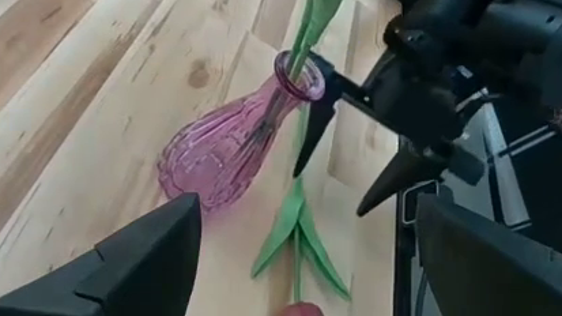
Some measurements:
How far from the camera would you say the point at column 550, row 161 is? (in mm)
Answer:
2776
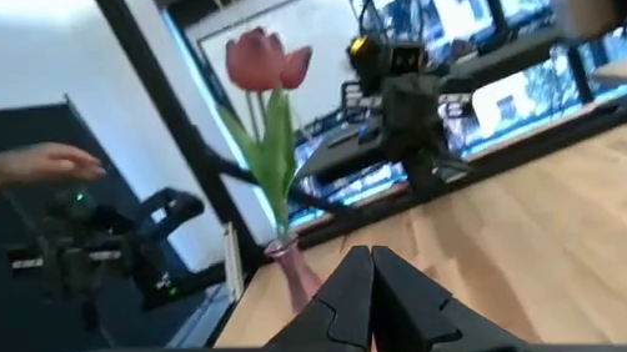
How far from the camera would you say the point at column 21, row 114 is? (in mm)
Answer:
2376
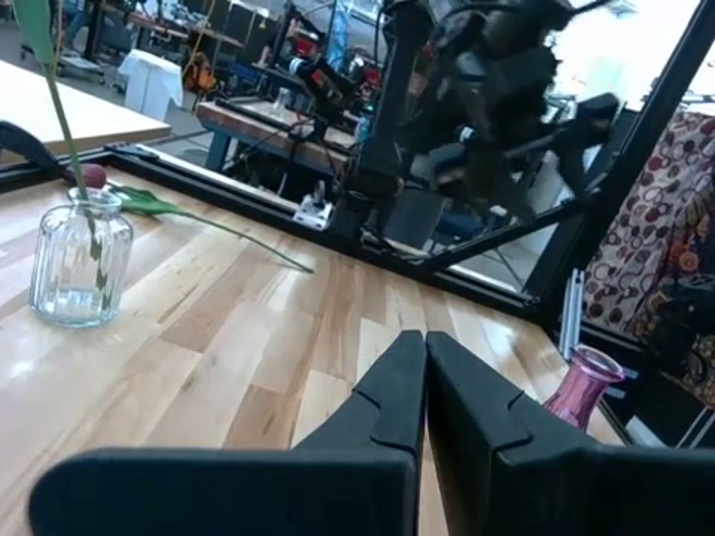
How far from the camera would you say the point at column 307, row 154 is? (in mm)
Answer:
1825
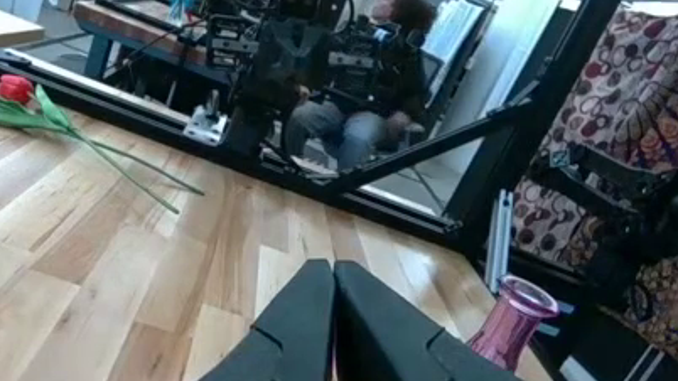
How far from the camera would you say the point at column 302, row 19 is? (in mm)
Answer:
588
